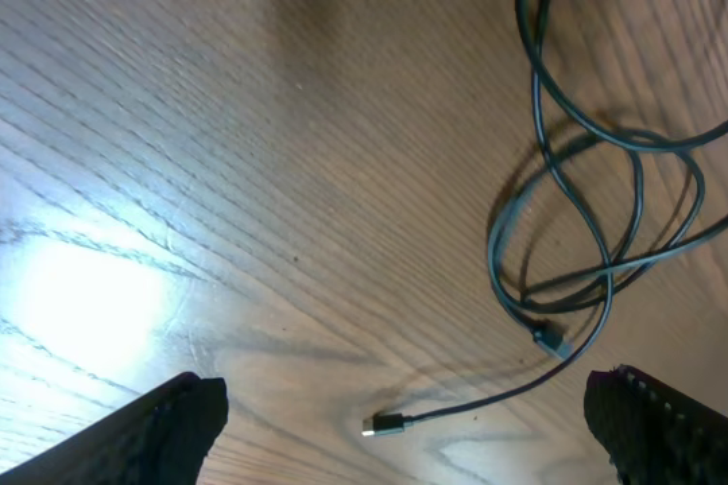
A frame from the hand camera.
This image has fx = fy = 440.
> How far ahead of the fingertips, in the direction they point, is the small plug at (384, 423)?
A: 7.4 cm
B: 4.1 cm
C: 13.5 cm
C
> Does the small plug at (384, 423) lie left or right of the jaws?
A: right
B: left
B
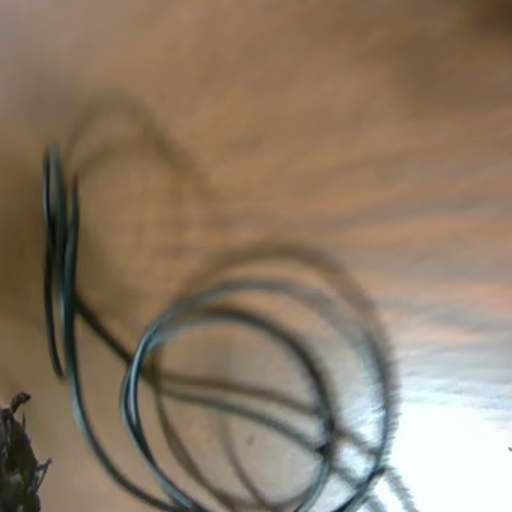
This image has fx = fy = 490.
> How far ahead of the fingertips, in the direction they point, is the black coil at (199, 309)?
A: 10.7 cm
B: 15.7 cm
B
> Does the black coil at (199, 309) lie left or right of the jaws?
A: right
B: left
B
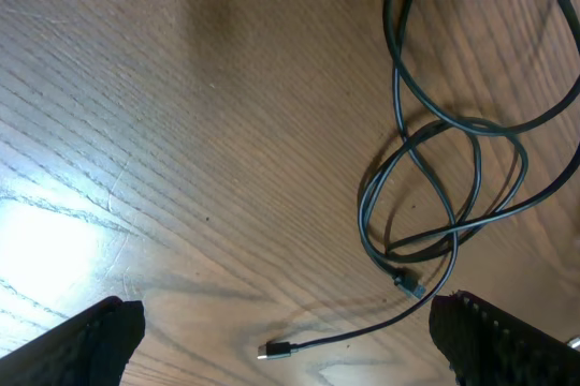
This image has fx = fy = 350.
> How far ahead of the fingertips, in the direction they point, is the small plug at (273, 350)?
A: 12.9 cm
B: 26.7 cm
A
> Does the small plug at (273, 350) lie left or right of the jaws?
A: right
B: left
B
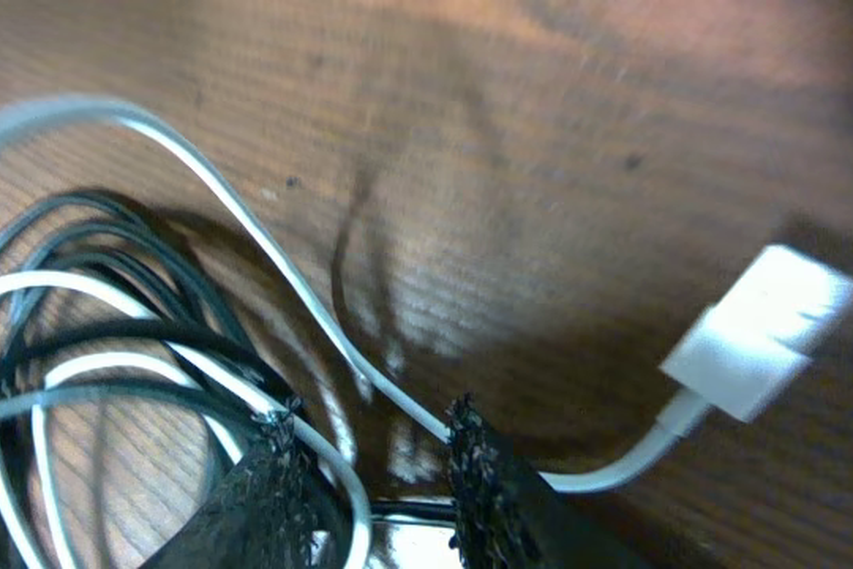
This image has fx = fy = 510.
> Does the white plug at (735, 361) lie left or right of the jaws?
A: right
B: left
A
